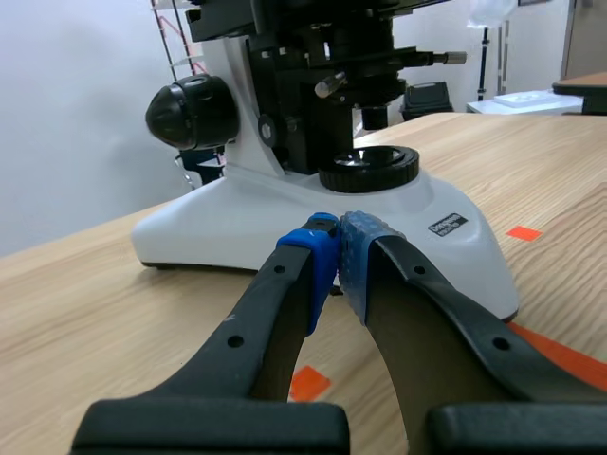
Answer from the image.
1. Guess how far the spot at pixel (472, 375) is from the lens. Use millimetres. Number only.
66
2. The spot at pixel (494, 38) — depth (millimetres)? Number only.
2362
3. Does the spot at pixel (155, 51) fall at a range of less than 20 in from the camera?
No.
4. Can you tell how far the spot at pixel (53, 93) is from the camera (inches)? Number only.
42.5
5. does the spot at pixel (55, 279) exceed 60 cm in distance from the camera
No.
